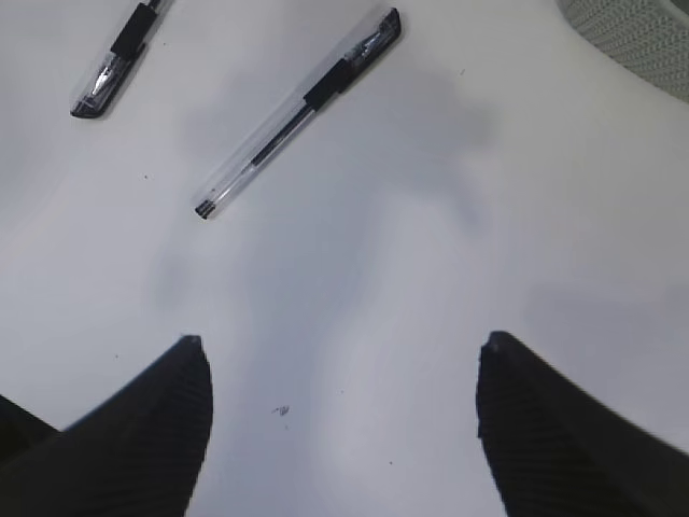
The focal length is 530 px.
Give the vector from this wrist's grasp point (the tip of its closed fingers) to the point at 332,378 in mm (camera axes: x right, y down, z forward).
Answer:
(-7, 51, 168)

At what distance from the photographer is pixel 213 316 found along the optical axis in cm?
28.6

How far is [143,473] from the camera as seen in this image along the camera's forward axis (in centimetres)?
8.3

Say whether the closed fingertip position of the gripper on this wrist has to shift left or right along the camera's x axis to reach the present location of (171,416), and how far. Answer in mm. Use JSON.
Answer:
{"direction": "left", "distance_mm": 30}

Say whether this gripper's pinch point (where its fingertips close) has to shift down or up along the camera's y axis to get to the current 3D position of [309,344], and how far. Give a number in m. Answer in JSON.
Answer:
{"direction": "down", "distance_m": 0.032}

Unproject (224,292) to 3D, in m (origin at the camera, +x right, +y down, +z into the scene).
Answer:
(-0.066, 0.029, 0.286)

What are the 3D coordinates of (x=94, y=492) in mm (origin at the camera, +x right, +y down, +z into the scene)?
(-32, 32, 67)

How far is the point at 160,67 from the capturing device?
0.284m

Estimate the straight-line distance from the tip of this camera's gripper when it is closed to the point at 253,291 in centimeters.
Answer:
17.3

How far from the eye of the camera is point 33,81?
0.282 m

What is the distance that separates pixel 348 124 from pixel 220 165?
0.073 metres

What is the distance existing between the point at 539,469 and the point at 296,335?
20.9 cm

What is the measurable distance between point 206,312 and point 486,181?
0.168 meters

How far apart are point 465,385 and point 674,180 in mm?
161

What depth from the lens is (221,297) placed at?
0.940ft

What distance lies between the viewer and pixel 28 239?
28.3cm

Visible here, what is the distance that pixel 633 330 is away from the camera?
0.293 m

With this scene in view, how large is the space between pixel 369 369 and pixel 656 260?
6.64 inches

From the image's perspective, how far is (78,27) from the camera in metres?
0.283

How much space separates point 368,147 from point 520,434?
0.693 ft

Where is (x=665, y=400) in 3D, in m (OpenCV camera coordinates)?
(0.176, 0.089, 0.293)

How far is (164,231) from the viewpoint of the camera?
0.935 ft
